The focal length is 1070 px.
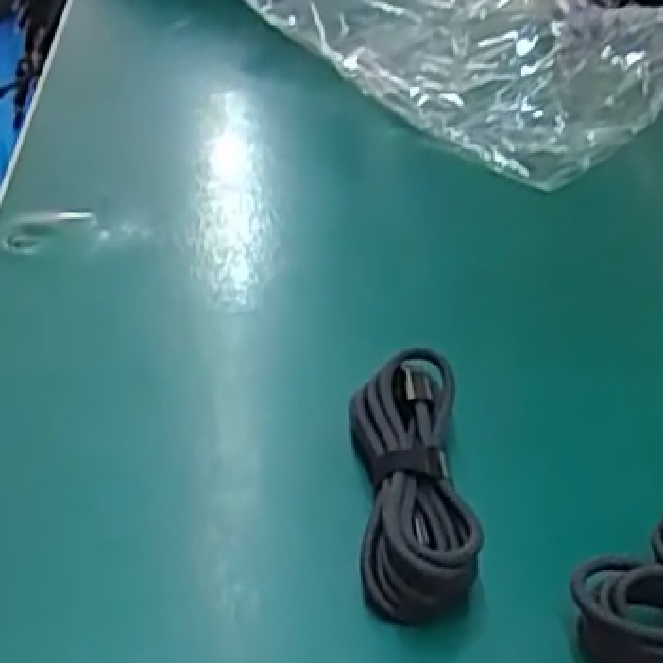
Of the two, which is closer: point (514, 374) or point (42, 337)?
point (42, 337)

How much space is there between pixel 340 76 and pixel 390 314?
0.615 ft

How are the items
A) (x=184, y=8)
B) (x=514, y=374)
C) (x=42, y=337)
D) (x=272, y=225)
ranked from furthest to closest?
(x=184, y=8) → (x=514, y=374) → (x=272, y=225) → (x=42, y=337)

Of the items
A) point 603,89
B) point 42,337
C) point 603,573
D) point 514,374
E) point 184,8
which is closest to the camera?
point 603,573

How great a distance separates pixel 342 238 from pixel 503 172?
9.6cm

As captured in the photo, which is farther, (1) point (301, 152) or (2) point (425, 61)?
(2) point (425, 61)

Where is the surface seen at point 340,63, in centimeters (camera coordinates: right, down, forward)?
(0.6, -16.4, 66.6)

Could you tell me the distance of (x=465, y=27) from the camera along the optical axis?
2.319 feet

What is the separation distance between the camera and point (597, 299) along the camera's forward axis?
1.840 feet

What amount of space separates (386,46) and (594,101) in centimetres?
14.8

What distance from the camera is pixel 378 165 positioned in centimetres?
58.6

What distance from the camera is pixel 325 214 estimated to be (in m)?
0.557

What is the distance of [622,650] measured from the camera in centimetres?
28.7

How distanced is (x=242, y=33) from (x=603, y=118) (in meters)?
0.260

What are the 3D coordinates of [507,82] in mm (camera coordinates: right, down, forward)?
(105, -148, 642)

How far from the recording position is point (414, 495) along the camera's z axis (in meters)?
0.331

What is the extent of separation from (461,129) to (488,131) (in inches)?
0.62

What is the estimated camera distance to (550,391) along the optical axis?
22.58 inches

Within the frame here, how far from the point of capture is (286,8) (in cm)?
73.6

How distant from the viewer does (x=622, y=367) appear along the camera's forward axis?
0.572m

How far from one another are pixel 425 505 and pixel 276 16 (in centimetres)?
47.3

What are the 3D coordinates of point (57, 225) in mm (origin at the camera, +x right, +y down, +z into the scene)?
(-126, -48, 501)

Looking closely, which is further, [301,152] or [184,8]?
[184,8]
